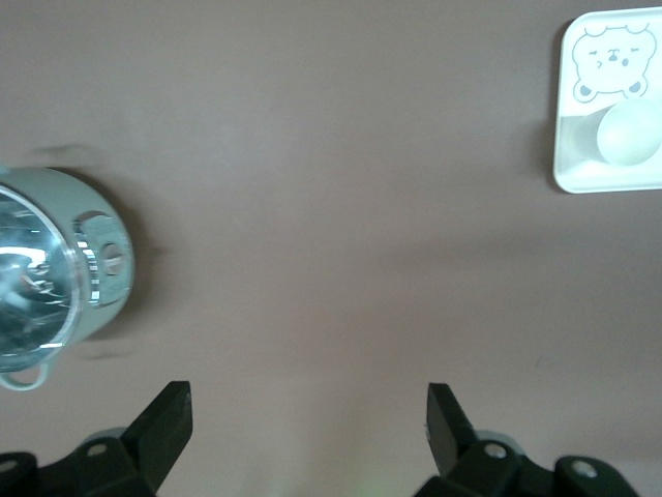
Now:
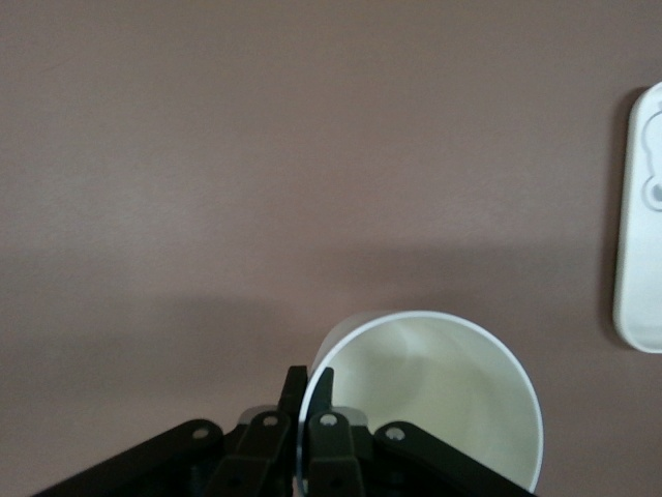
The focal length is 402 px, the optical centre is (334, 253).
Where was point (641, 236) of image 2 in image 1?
[574, 119]
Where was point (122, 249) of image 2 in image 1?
[267, 161]
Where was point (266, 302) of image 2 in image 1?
[345, 183]
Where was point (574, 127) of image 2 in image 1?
[526, 53]
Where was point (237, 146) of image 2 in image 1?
[320, 96]
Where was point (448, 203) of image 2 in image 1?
[445, 114]
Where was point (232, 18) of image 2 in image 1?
[309, 20]
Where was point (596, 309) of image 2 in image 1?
[544, 169]
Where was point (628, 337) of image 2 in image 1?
[564, 186]
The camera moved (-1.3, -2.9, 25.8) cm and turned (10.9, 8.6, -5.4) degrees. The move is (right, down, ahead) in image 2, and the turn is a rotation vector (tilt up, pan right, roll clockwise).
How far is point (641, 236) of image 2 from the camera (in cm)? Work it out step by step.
Same point in image 1: (574, 119)
Lens distortion: small
Corrected for the turn = (574, 119) rotated by (-10.9, -8.6, 5.4) degrees = (498, 224)
Disparity in x = 498 − 641 = -143 px
Pixels from centre = 498 − 334 = 164 px
Depth = (focal length × move right − pixels from centre × move ahead) / disparity = (402 × (-1.3) − 164 × 25.8) / (-143) = (-522.6 − 4231.2) / (-143) = -4753.8 / (-143) = 33.2 cm
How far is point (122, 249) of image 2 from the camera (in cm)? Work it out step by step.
Same point in image 1: (267, 161)
Lens distortion: small
Corrected for the turn = (267, 161) rotated by (-10.9, -8.6, 5.4) degrees = (211, 228)
Disparity in x = 211 − 122 = 89 px
Pixels from centre = 211 − 334 = -123 px
Depth = (focal length × move right − pixels from centre × move ahead) / disparity = (402 × (-1.3) − (-123) × 25.8) / 89 = (-522.6 − (-3173.4)) / 89 = 2650.8 / 89 = 29.8 cm
